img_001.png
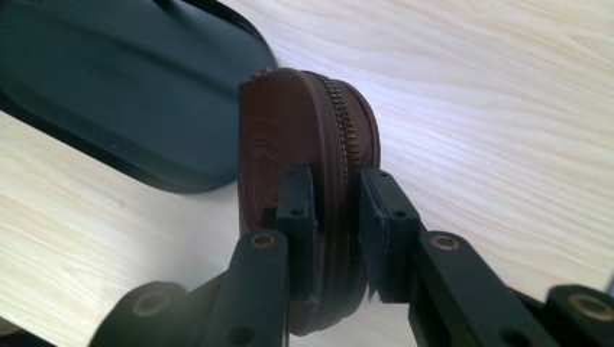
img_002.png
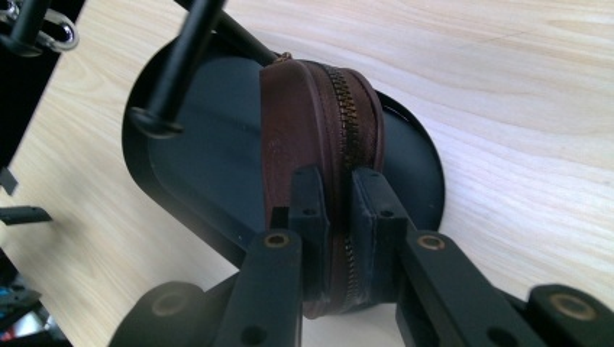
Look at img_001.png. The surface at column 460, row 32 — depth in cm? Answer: Somewhere near 24.9 cm.
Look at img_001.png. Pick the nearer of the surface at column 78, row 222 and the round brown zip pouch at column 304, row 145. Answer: That would be the round brown zip pouch at column 304, row 145.
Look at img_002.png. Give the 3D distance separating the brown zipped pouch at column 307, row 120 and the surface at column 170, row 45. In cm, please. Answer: 23.8 cm
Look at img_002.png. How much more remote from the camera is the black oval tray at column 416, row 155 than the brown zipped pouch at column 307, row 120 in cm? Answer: Looks like 10.4 cm.
